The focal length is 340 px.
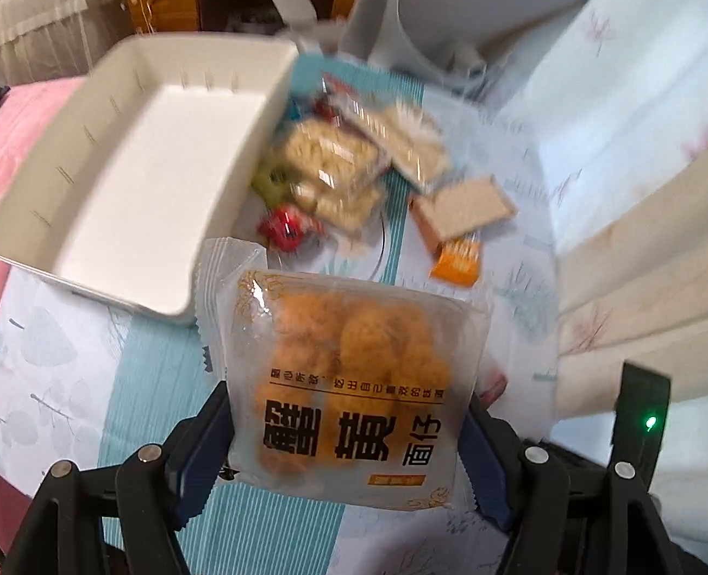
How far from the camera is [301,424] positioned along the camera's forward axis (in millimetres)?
103

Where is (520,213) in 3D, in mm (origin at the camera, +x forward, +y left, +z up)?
(397, -221, 99)

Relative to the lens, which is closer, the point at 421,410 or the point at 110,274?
the point at 421,410

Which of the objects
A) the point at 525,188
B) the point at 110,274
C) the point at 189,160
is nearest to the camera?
the point at 110,274

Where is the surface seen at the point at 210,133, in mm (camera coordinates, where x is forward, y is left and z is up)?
(335, 165, 182)

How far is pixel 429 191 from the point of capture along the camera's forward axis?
0.326 meters

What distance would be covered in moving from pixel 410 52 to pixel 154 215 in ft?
1.599

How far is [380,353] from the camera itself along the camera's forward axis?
0.334 feet

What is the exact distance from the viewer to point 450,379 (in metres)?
0.102

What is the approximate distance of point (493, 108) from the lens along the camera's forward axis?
27.60 inches

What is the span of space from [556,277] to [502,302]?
0.351 ft

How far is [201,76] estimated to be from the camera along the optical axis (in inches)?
13.33

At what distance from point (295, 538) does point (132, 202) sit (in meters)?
0.369

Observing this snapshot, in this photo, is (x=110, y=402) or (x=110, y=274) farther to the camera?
(x=110, y=274)

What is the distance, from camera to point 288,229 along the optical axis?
286mm

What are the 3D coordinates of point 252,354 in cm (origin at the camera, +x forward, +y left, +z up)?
(10.6, 3.3, -2.2)

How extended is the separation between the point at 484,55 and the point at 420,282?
606 millimetres

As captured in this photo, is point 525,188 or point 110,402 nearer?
point 110,402

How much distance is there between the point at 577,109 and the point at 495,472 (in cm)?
52.7

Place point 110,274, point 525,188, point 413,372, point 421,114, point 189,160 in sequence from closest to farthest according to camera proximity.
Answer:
point 413,372
point 110,274
point 189,160
point 421,114
point 525,188

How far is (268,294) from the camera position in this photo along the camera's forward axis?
10.8 cm

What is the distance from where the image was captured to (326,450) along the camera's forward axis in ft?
0.342

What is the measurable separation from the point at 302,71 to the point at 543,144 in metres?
0.396
